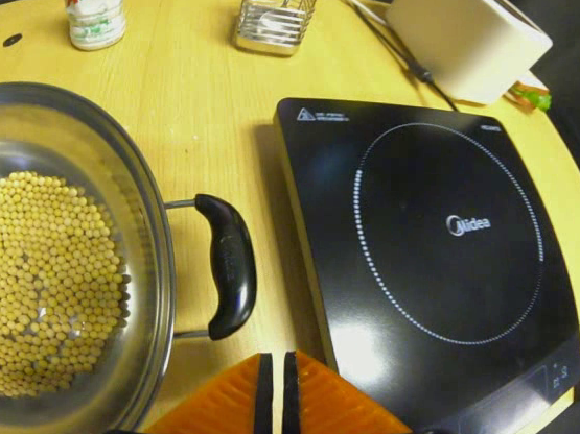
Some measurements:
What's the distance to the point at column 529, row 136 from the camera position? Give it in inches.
around 15.6 in

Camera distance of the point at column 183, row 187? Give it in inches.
around 9.6 in

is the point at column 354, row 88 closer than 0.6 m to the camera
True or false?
true

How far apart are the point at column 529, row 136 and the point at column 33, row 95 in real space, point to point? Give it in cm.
around 58.7 cm

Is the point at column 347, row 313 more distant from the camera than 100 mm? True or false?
true

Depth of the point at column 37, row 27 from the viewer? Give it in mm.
around 278 mm

